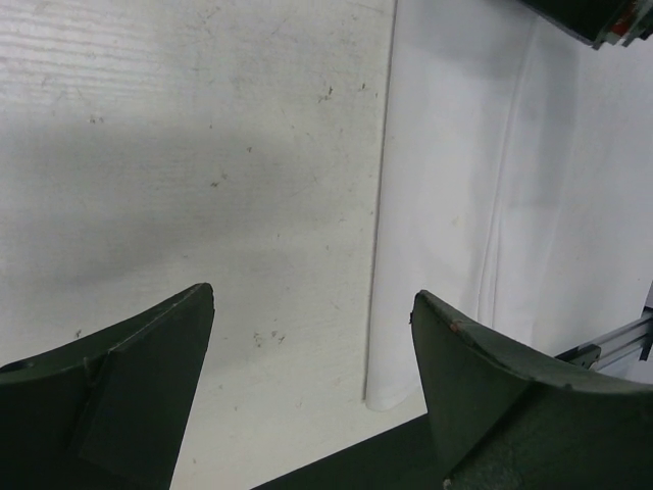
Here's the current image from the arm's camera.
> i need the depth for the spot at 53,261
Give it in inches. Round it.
approximately 7 inches
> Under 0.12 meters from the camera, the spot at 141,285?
no
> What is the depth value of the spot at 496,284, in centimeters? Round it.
approximately 37 centimeters
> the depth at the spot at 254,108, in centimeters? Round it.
approximately 21 centimeters
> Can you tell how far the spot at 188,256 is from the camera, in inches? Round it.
approximately 8 inches
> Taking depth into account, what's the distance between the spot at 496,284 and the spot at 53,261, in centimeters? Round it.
approximately 35 centimeters
